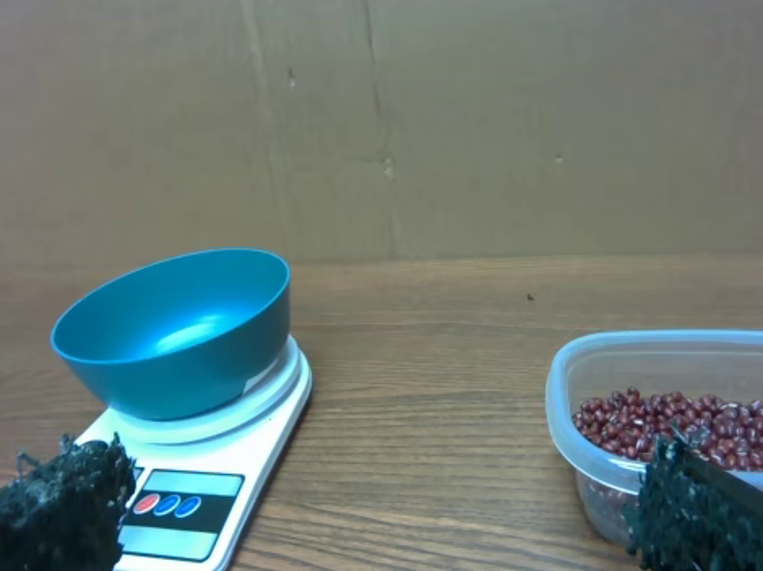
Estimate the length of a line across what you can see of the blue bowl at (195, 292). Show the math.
Actual size ~ 13.7 cm
Opposite edges: (75, 372), (287, 301)
Apparent size = sqrt((287 - 75)**2 + (372 - 301)**2) = 224 px
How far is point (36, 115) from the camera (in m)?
0.693
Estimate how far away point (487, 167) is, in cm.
58.4
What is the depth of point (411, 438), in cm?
36.6
